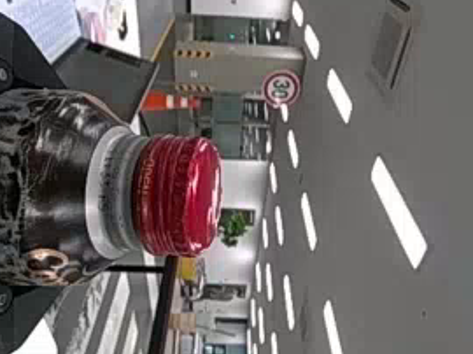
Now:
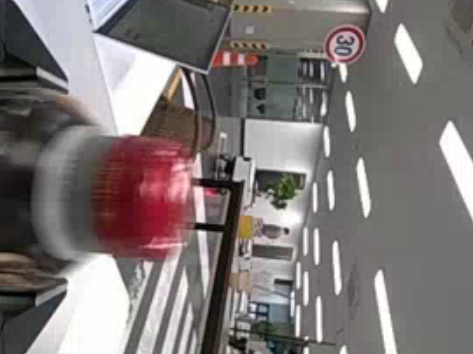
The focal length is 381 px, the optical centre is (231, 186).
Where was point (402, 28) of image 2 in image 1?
[332, 73]
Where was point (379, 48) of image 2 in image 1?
[314, 90]
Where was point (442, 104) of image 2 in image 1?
[370, 140]
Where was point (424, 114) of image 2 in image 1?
[357, 151]
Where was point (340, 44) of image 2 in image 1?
[277, 88]
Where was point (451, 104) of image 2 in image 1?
[378, 140]
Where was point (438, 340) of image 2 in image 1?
out of view
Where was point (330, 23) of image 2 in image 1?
[267, 68]
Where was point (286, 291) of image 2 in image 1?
[242, 330]
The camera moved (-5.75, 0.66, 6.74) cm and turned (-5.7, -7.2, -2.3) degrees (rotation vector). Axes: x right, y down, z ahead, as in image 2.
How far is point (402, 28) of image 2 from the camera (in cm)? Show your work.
In image 1: (332, 73)
Lens distortion: small
Corrected for the turn = (332, 73) rotated by (5.7, 7.2, 2.3) degrees = (396, 30)
Disparity in x = 396 - 402 = -6 px, too small to triangulate
Depth by eye: about 525.3 cm
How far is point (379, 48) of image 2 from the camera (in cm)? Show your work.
In image 1: (314, 90)
Lens distortion: small
Corrected for the turn = (314, 90) rotated by (5.7, 7.2, 2.3) degrees = (374, 49)
Disparity in x = 374 - 379 = -5 px, too small to triangulate
Depth by eye: about 633.8 cm
